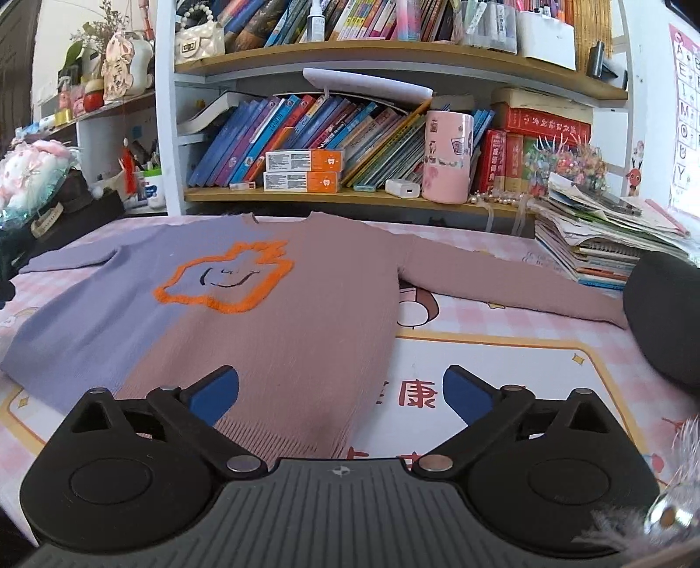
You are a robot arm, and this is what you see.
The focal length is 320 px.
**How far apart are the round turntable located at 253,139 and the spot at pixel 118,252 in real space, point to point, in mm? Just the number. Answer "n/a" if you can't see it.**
n/a

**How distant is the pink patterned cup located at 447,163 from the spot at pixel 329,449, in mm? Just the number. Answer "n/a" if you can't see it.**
499

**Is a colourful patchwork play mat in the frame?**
No

